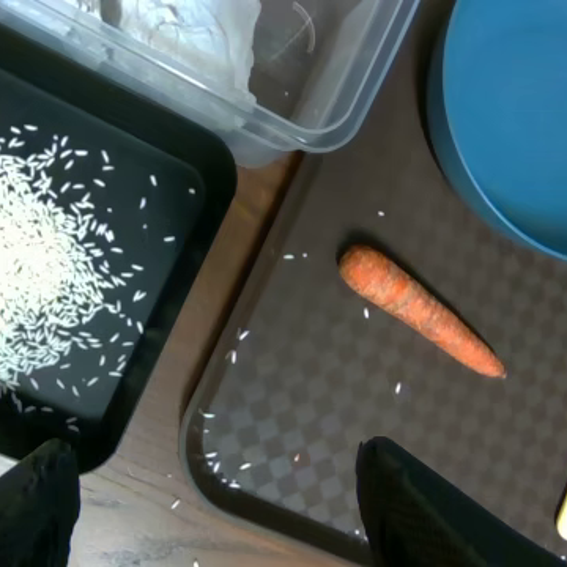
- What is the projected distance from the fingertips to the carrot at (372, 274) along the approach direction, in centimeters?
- 20.1 cm.
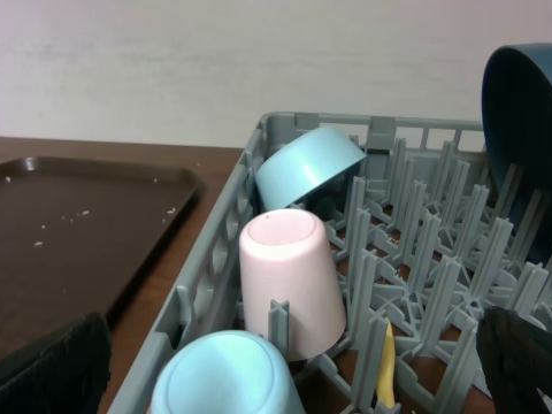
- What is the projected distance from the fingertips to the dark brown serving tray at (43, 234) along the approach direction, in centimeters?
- 28.0 cm.
